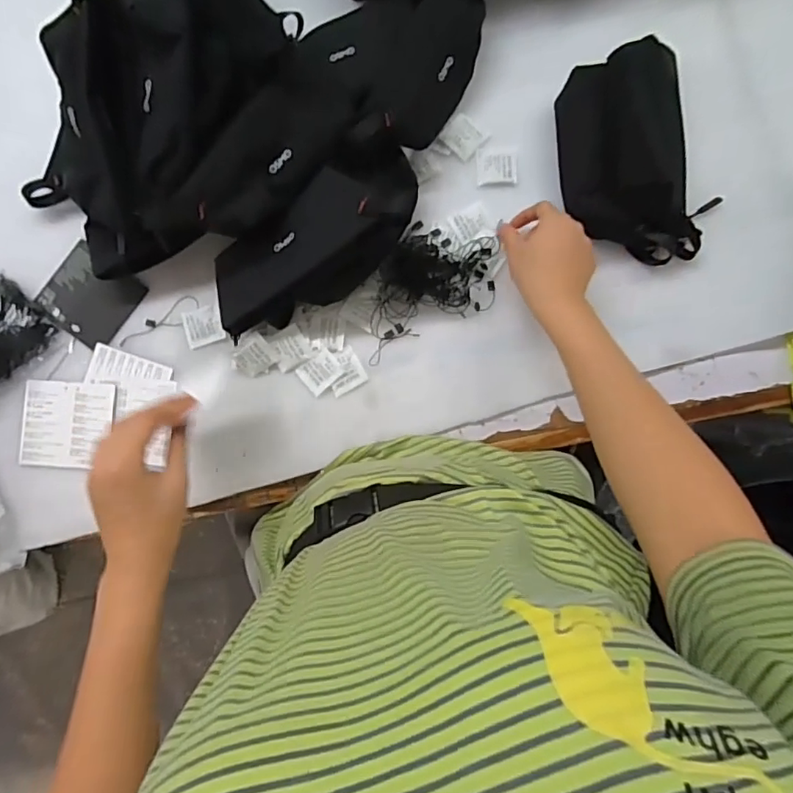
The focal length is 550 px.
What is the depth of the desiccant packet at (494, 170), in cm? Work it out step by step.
Opposite edges: (475, 167), (517, 167)
Actual size ≈ 4.4 cm
Size in pixels = 517 - 475 = 42 px
Depth = focal length * actual size / size in pixels = 550 * 4.4 / 42 = 57.6 cm
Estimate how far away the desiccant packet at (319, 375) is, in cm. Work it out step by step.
Opposite edges: (303, 384), (337, 356)
Actual size ≈ 4.6 cm
Size in pixels = sqrt((337 - 303)^2 + (384 - 356)^2) = 44 px
Depth = focal length * actual size / size in pixels = 550 * 4.6 / 44 = 57.5 cm
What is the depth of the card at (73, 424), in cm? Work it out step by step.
Opposite edges: (21, 421), (113, 421)
Actual size ≈ 9.7 cm
Size in pixels = 113 - 21 = 92 px
Depth = focal length * actual size / size in pixels = 550 * 9.7 / 92 = 58.0 cm
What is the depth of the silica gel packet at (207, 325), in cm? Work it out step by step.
Opposite edges: (184, 333), (220, 321)
Actual size ≈ 4.1 cm
Size in pixels = sqrt((220 - 184)^2 + (333 - 321)^2) = 38 px
Depth = focal length * actual size / size in pixels = 550 * 4.1 / 38 = 59.3 cm
